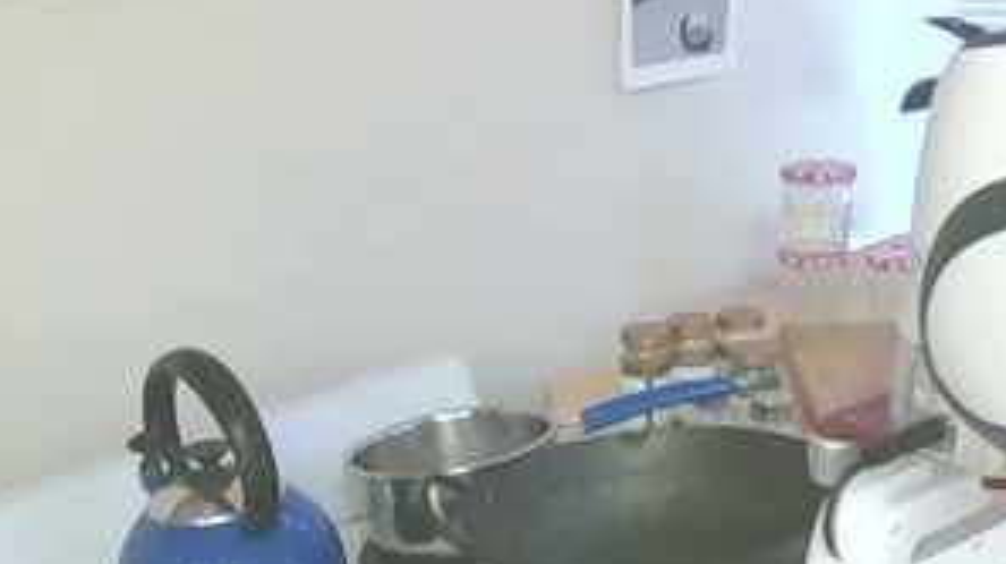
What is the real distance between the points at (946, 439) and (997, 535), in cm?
6.4
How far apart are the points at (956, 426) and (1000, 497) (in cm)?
5.6
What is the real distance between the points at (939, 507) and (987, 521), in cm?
4.5
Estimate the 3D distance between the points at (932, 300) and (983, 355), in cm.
2.9
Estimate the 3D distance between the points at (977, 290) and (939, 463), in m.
0.157
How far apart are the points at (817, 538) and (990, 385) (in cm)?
14.8
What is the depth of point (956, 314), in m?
0.444
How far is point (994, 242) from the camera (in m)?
0.432
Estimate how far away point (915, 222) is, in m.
0.561
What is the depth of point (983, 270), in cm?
43.4
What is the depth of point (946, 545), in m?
0.583
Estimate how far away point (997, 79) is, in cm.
51.2
